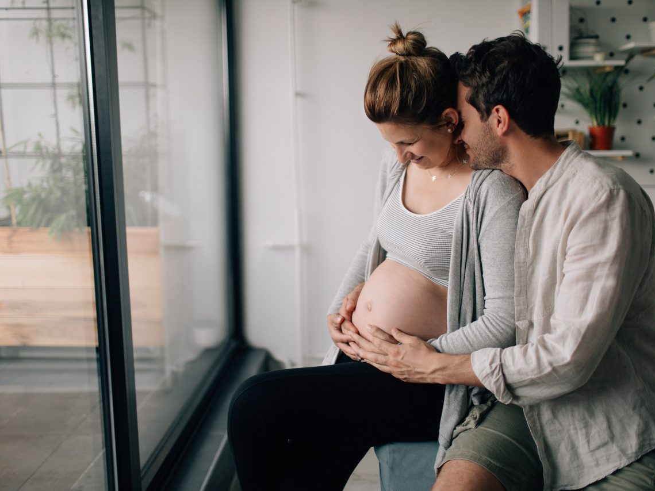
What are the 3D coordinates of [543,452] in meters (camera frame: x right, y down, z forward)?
(0.41, 0.39, 1.07)

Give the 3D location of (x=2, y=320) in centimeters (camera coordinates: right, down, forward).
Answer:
(-55, 13, 97)

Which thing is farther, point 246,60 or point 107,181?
point 246,60

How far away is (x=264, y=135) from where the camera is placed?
2.77m

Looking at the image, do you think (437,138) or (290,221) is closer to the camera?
(437,138)

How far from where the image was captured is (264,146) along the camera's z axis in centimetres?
278

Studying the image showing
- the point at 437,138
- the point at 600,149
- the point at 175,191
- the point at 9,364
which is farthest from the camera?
the point at 600,149

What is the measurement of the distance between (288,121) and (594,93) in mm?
1379

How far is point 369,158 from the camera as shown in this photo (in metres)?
2.75

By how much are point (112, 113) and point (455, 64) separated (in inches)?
30.3

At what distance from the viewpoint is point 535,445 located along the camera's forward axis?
1.11 metres

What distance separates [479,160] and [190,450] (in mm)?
1399

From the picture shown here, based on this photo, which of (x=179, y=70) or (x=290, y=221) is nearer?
(x=179, y=70)

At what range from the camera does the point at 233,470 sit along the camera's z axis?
81.7 inches

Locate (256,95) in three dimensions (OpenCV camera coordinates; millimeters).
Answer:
(-339, -720, 2740)

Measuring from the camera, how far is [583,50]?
2.43 m

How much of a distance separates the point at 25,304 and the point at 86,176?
0.34 metres

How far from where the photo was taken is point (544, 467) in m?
1.06

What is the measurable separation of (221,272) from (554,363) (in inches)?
76.0

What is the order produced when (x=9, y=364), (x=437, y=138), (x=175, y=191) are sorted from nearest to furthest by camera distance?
(x=9, y=364), (x=437, y=138), (x=175, y=191)

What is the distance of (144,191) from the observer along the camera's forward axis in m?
1.74

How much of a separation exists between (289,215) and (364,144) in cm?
51

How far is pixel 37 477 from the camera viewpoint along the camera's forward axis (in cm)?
112
